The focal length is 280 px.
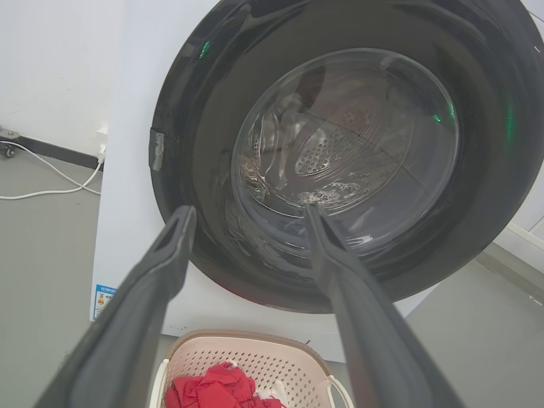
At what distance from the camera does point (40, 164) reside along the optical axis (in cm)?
91.4

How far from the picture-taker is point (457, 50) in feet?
0.970

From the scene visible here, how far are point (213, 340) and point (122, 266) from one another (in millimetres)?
207

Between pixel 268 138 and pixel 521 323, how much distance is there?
54.86 inches

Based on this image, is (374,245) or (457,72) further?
(374,245)

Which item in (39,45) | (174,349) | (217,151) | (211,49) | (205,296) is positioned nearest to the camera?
(211,49)

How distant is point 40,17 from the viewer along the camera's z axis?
0.710 m

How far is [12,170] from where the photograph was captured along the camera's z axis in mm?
838

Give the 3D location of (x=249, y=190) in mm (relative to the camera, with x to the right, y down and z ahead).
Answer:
(-34, -20, 413)

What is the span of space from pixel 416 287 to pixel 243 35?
0.451 m

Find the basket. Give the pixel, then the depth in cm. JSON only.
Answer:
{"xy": [246, 353], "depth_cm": 53.9}

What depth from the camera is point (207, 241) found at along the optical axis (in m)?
0.404

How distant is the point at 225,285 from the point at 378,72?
0.373 metres

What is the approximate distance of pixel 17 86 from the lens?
0.815 metres

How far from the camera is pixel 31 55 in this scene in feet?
2.515

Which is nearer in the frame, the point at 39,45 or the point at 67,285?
the point at 67,285

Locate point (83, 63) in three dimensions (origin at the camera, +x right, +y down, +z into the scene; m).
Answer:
(-0.582, -0.435, 0.796)

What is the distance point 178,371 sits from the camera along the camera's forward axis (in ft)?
1.653
